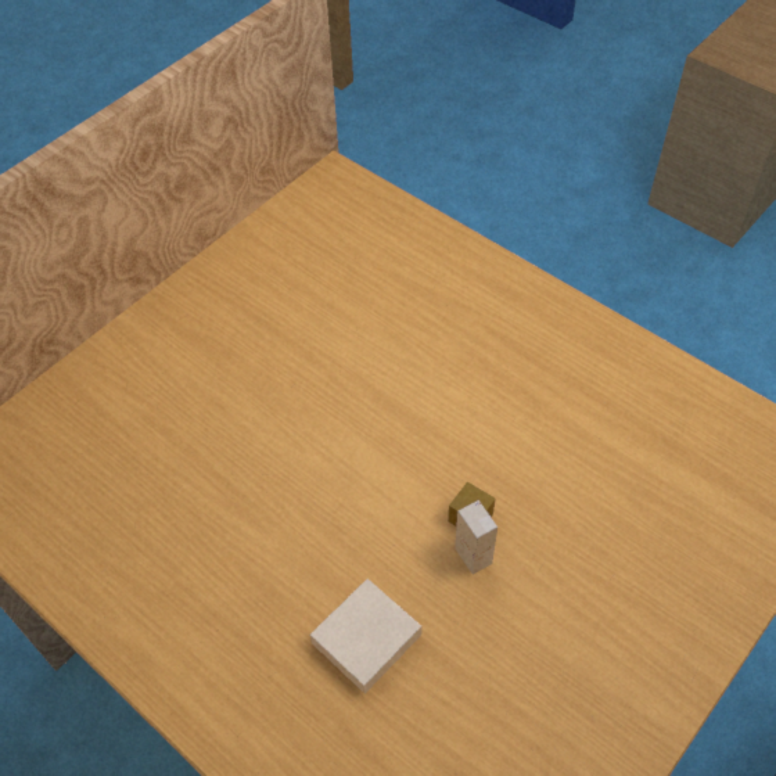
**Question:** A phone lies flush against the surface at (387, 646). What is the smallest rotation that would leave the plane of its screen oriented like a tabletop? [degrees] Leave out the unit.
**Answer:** 1

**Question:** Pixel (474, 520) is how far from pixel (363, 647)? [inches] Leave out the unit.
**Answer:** 7.5

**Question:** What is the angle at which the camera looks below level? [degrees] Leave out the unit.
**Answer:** 54

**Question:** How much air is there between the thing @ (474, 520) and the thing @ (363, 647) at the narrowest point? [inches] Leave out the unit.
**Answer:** 3.9

